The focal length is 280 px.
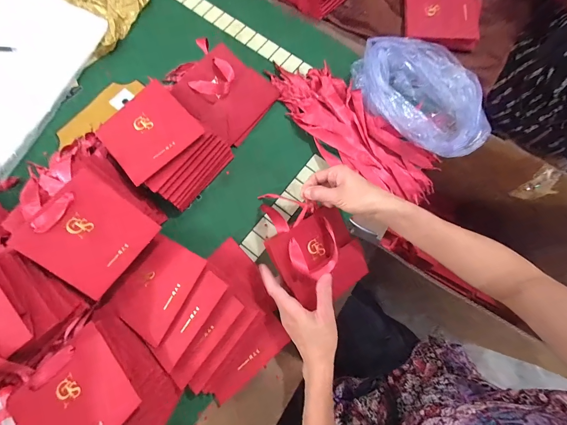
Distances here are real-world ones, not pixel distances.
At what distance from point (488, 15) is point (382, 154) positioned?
1.514 ft

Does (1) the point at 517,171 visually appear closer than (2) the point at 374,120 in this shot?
No

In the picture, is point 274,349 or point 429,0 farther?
point 429,0

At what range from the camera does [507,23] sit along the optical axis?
1.990 feet

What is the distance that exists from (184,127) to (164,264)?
0.227 meters

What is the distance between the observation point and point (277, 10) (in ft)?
2.008

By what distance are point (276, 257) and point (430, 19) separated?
600 mm

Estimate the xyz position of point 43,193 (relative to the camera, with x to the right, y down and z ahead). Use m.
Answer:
(-0.358, -0.029, 0.410)

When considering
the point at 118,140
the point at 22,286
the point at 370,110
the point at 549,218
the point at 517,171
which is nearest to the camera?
the point at 22,286

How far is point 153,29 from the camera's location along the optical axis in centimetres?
59.8

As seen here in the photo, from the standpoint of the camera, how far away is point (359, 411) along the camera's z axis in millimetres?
473

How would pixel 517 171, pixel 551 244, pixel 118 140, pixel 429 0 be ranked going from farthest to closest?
pixel 551 244, pixel 517 171, pixel 429 0, pixel 118 140

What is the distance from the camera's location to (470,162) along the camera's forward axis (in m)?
0.799

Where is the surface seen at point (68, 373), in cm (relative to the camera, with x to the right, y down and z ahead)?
(-29.0, 21.7, 37.1)

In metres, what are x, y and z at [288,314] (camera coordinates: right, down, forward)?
(0.007, 0.139, 0.377)

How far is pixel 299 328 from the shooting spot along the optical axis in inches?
14.66

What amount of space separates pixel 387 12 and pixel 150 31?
51.4cm

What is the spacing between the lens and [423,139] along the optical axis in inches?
18.61

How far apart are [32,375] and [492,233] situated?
1346 millimetres

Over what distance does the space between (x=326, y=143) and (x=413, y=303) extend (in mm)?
646

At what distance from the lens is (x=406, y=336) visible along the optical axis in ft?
1.719

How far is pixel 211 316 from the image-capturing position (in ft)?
1.338

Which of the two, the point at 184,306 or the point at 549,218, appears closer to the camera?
the point at 184,306
